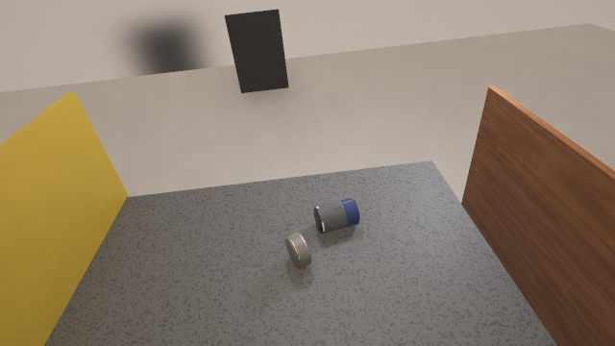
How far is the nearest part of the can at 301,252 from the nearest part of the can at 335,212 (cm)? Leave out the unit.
7
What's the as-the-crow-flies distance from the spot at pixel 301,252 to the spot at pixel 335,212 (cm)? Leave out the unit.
16
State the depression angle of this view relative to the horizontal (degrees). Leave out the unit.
36
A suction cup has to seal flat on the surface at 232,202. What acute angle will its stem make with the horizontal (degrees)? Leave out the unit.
90
